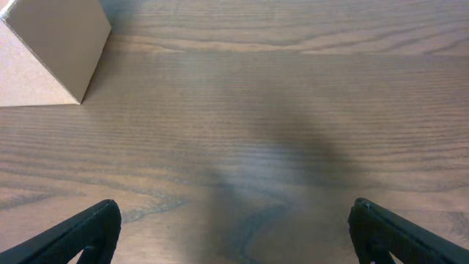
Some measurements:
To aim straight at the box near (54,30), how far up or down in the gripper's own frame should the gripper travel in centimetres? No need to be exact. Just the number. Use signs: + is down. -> -7
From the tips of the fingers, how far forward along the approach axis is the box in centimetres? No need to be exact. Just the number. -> 16
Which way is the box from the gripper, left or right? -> left
